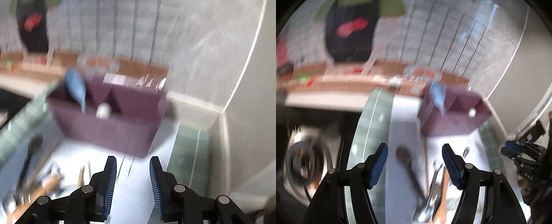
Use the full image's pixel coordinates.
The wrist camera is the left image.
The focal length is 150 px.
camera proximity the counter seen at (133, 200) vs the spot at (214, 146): counter seen at (133, 200)
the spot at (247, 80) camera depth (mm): 215
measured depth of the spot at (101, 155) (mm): 269
